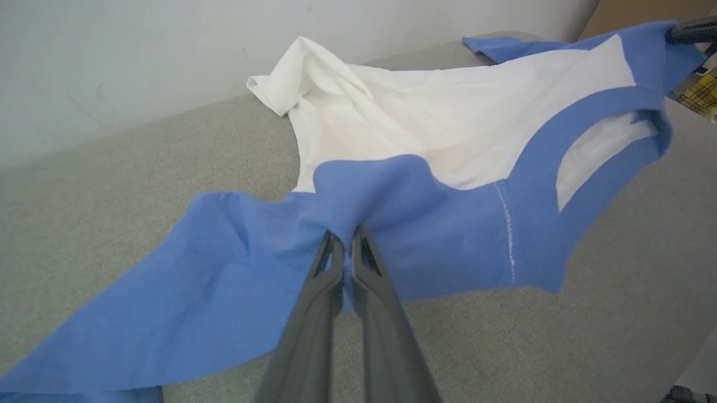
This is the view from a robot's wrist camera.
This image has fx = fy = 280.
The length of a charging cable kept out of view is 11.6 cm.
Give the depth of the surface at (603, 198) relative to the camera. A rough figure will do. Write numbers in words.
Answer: Fourteen centimetres
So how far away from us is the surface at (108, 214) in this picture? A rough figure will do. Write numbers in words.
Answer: Twenty-four centimetres
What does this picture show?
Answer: A blue and white piece of fabric, possibly a garment, is spread over a grey surface beside a pale wall, with dark gripper jaws gripping it in the foreground.
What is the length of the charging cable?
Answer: The charging cable is 11.6 cm long.
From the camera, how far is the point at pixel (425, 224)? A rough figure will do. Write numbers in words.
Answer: Twelve centimetres
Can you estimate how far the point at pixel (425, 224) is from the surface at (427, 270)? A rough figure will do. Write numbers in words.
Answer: Two centimetres
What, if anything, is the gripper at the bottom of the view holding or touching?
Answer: It is pinching a piece of blue fabric.
